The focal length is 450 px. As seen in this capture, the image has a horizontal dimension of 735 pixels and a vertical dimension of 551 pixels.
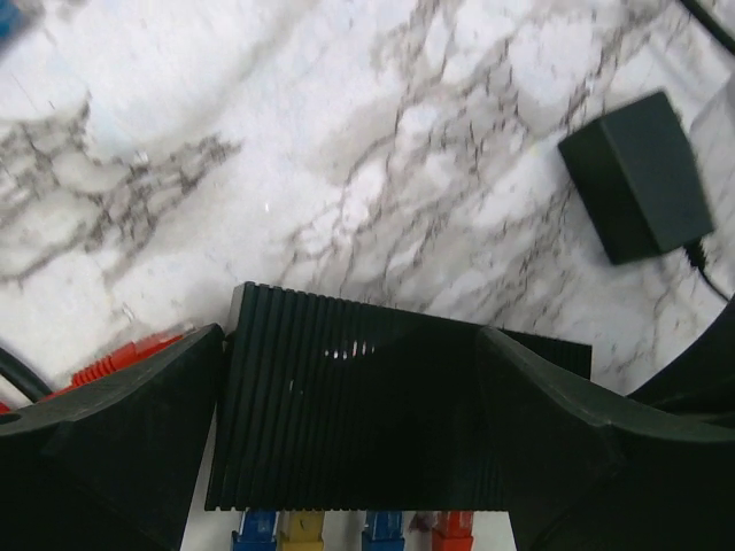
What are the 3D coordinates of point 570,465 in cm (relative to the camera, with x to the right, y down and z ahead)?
(3.6, 3.3, 8.1)

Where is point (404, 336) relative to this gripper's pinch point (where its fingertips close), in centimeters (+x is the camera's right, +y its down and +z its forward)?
(1.8, -0.1, -0.1)

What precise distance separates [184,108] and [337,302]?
107 mm

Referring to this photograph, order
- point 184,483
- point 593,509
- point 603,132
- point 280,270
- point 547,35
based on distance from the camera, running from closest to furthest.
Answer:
1. point 593,509
2. point 184,483
3. point 280,270
4. point 603,132
5. point 547,35

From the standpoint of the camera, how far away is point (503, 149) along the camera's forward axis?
220 millimetres

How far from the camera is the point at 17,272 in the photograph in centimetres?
15.5

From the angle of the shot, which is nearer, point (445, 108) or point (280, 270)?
point (280, 270)

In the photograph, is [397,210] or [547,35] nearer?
[397,210]

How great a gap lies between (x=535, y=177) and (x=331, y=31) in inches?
4.69

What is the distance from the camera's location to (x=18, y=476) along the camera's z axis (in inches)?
2.44

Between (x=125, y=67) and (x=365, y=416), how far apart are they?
0.16m

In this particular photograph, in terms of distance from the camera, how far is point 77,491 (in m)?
0.07

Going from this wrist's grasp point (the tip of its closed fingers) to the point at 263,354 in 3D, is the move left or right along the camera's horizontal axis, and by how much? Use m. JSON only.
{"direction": "left", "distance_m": 0.025}

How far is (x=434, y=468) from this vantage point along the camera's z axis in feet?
0.48

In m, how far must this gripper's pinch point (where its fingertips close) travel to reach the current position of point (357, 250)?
0.05

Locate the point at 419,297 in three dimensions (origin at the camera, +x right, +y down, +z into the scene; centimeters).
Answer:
(2.1, 0.7, 19.6)

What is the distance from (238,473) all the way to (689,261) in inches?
9.05

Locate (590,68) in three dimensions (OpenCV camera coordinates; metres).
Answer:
(0.120, -0.117, 0.244)

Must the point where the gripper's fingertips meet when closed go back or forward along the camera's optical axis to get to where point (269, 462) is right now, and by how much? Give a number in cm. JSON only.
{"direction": "back", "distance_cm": 1.9}

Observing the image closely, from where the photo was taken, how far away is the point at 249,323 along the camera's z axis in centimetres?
13.3

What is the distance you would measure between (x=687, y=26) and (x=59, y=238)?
0.35 metres

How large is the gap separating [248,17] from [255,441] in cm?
17.4

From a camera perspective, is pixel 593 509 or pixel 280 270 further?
pixel 280 270

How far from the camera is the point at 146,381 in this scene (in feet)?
0.32

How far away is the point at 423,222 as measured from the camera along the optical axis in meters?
0.20

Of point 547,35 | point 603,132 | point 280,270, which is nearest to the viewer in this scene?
point 280,270

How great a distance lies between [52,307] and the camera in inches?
6.17
